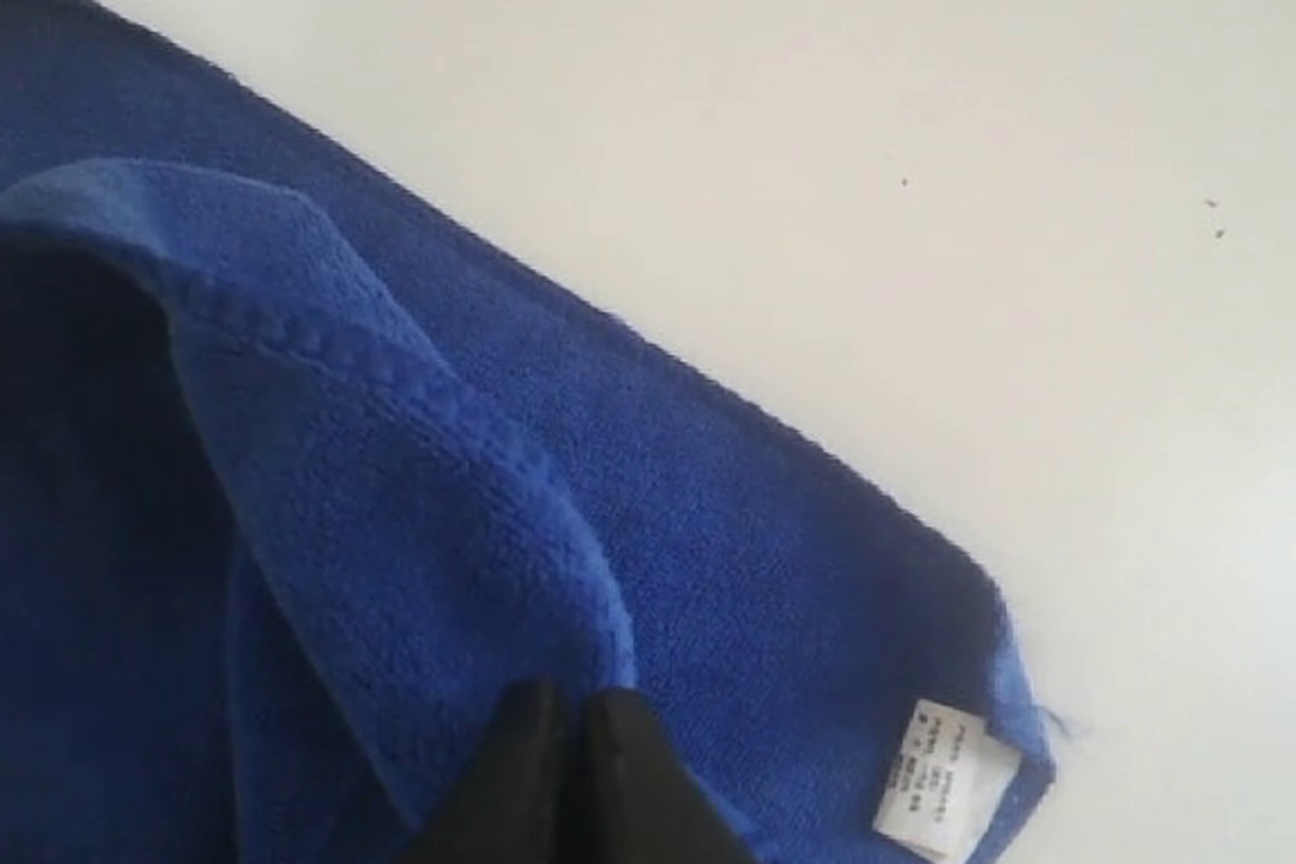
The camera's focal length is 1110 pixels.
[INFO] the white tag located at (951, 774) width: 2.1 cm
